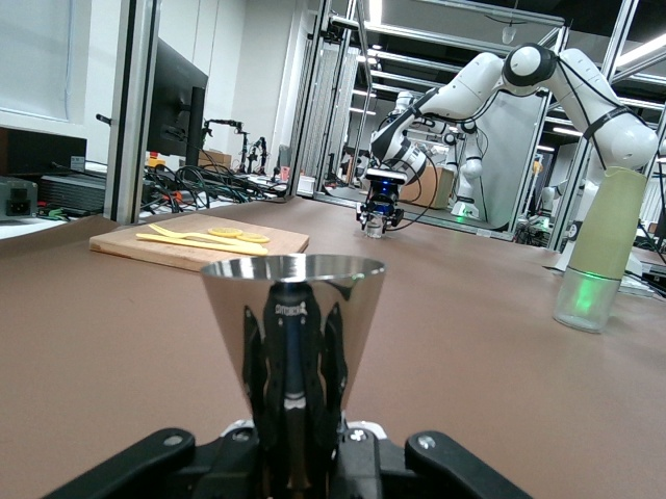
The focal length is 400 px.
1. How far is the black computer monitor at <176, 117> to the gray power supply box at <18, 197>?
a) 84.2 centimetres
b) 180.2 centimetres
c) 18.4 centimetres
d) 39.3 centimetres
a
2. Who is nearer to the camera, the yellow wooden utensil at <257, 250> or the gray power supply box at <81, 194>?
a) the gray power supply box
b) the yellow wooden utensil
b
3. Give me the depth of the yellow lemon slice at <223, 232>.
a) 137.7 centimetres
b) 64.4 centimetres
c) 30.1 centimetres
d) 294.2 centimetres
b
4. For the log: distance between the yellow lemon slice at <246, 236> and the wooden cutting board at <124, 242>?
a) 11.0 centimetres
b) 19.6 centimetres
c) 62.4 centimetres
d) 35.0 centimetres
b
